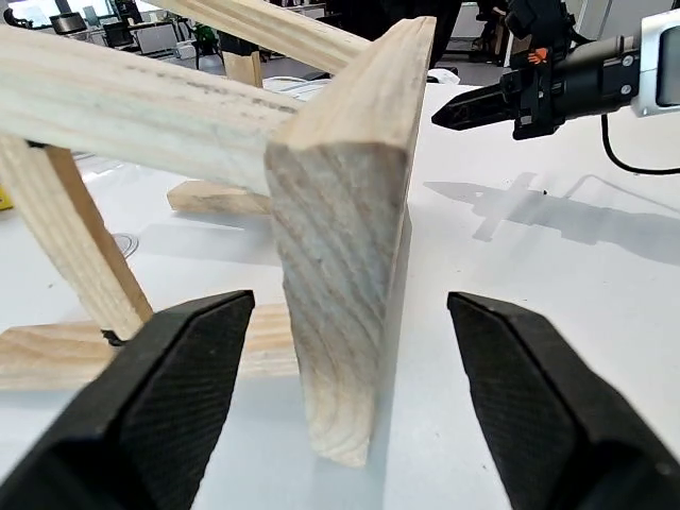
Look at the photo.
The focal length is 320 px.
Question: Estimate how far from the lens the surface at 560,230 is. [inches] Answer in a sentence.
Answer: The surface at 560,230 has a depth from the camera of 10.7in.

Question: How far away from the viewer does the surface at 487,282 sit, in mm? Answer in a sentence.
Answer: From the lens, the surface at 487,282 is about 233mm away.

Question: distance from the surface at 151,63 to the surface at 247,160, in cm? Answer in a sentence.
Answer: The actual distance between the surface at 151,63 and the surface at 247,160 is close to 3.8cm.

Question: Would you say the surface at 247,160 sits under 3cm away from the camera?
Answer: nope

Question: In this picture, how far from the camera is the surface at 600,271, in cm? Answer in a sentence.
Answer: From the lens, the surface at 600,271 is about 22.9cm away.

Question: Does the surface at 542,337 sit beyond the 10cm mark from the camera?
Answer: nope

